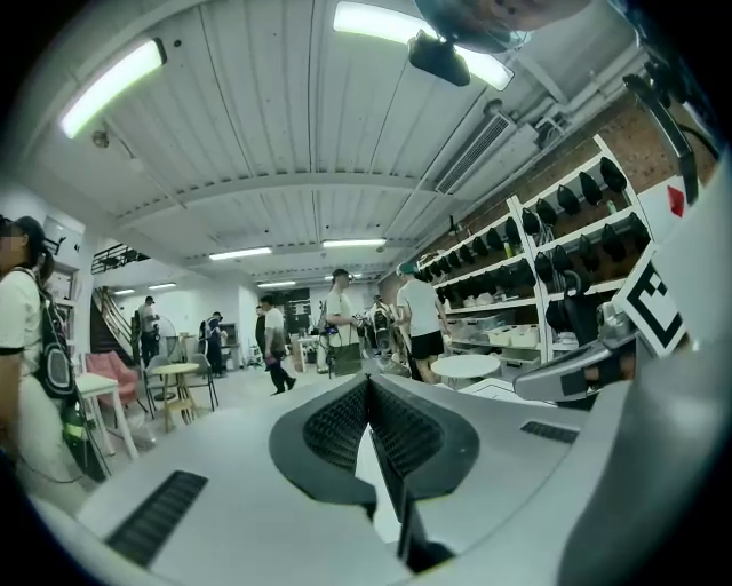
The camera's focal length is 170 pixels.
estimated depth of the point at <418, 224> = 3.9 m
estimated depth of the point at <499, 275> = 1.6 m
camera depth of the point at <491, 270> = 1.7 m
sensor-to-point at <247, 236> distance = 3.2 m
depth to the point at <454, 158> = 1.9 m
